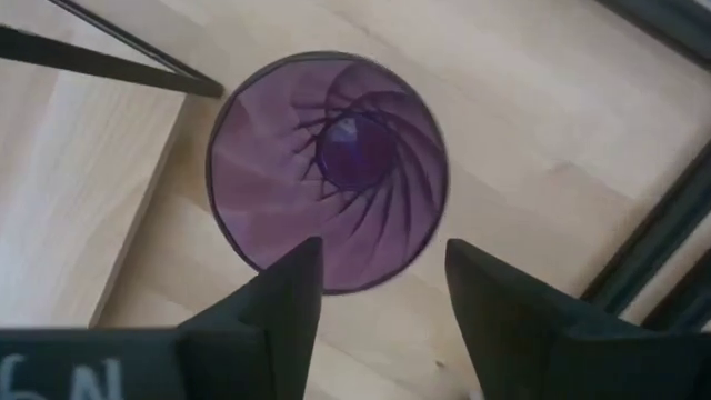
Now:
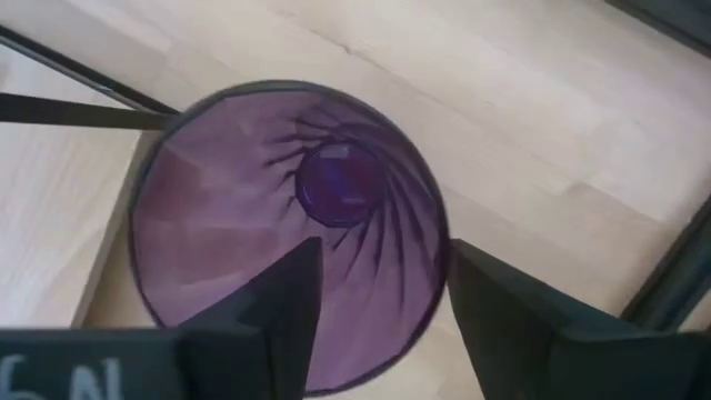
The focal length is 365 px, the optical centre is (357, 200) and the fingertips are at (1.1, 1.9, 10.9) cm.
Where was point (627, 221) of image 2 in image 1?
[604, 199]
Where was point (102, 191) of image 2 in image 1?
[152, 141]
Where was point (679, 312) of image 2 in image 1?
[630, 291]
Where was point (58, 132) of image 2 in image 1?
[112, 90]
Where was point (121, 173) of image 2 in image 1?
[167, 129]
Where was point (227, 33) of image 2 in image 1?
[259, 11]
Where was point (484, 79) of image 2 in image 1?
[485, 65]
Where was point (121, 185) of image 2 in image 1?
[167, 138]
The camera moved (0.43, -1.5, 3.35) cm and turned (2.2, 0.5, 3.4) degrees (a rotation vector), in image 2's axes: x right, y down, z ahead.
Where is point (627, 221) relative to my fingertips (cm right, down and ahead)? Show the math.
Match in image 1: (604, 199)
Lens distortion: small
With the camera's turn undone = (604, 199) rotated by (-2.2, -0.5, -3.4) degrees = (599, 199)
Disparity in x = 599 - 627 = -28 px
Pixels from centre = 599 - 357 = 242 px
Depth = (focal length · move right - pixels from centre · move ahead) / disparity = (365 · 0.43 - 242 · 3.35) / (-28) = (156.95 - 810.7) / (-28) = -653.75 / (-28) = 23.3 cm
Right of the camera ≈ 17.5 cm
Down from the camera ≈ 1.4 cm
From the fingertips = (right, down, depth) - fingertips = (17.5, 1.4, 23.3) - (1.1, 1.9, 10.9) = (16.4, -0.5, 12.4) cm
Is that point where the fingertips would close? no
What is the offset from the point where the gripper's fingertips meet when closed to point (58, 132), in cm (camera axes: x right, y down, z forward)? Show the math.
Match in image 1: (112, 90)
Lens distortion: small
With the camera's turn undone = (112, 90) rotated by (-2.2, -0.5, -3.4) degrees = (104, 119)
Disparity in x = 104 - 58 = 46 px
Pixels from centre = 104 - 357 = -253 px
Depth = (focal length · move right - pixels from centre · move ahead) / disparity = (365 · 0.43 - (-253) · 3.35) / 46 = (156.95 - (-847.55)) / 46 = 1004.5 / 46 = 21.8 cm
Right of the camera ≈ -18.2 cm
Down from the camera ≈ -4.1 cm
From the fingertips = (right, down, depth) - fingertips = (-18.2, -4.1, 21.8) - (1.1, 1.9, 10.9) = (-19.3, -6.0, 10.9) cm
Is that point where the fingertips would close? no
